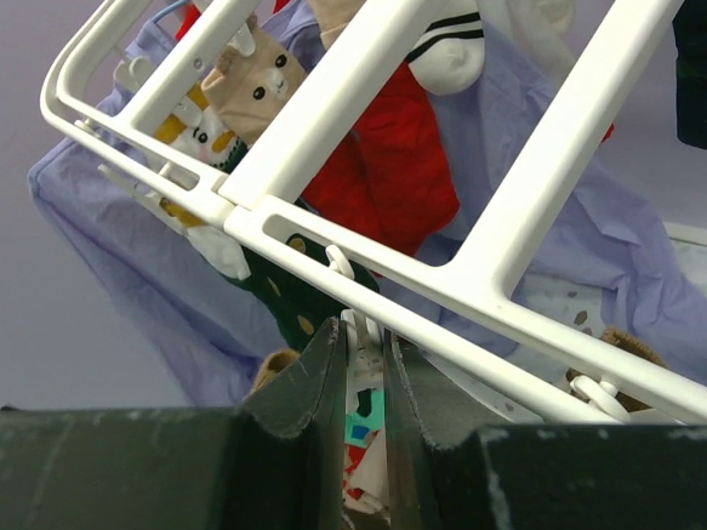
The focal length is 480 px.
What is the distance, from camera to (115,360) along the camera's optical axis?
621 millimetres

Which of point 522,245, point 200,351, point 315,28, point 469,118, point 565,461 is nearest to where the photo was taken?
point 565,461

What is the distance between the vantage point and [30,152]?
50.3 centimetres

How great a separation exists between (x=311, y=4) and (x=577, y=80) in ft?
0.887

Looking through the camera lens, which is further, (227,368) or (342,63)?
(227,368)

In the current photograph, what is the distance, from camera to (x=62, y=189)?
0.397 metres

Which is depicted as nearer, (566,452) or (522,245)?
(566,452)

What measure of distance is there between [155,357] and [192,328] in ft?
0.154

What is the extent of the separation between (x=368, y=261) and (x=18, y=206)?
52.7cm

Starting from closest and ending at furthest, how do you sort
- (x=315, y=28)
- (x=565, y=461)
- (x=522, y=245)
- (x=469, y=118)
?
(x=565, y=461)
(x=522, y=245)
(x=315, y=28)
(x=469, y=118)

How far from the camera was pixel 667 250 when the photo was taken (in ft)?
1.598

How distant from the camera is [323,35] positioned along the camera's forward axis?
34.4cm

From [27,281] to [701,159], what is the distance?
732mm

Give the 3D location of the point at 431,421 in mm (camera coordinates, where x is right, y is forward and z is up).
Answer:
(12, 74, -25)

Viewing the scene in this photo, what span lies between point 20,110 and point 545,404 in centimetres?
57.2

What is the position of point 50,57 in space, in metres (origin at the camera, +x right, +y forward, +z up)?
(-0.306, 0.490, 0.209)

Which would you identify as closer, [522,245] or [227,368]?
[522,245]

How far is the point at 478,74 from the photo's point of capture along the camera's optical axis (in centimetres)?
39.8

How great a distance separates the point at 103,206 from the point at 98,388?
31.5 centimetres

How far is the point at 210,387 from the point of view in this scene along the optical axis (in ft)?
1.825

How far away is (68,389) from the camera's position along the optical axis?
1.949ft

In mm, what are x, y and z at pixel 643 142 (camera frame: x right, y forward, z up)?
(312, 501, 132)

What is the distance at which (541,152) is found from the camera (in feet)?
0.391
